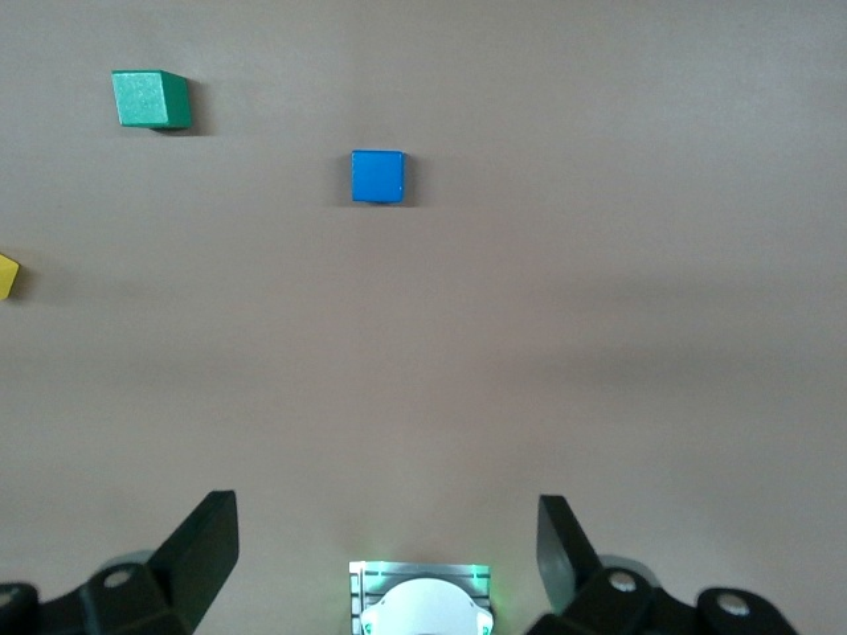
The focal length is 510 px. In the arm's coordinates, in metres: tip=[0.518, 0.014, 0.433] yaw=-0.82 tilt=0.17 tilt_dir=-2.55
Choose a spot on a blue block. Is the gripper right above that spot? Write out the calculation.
Blue block: pixel (377, 176)
Where the gripper would land: (423, 265)
Offset right in the image ≈ -0.043 m
Offset up in the image ≈ 0.099 m
Image right, in the arm's axes = (cos(yaw), sin(yaw)) = (cos(-0.82), sin(-0.82)) = (0.682, -0.731)
Image up, in the arm's axes = (-sin(yaw), cos(yaw)) = (0.731, 0.682)
Move = offset right · image right + offset up · image up = -0.043 · (0.682, -0.731) + 0.099 · (0.731, 0.682) = (0.043, 0.099) m
New position = tip + move = (0.518, 0.014) + (0.043, 0.099) = (0.561, 0.113) m
Distance to move = √(0.043² + 0.099²) = 0.108 m
Lined up (within 0.02 m)? 0.108 ≥ 0.02, so no
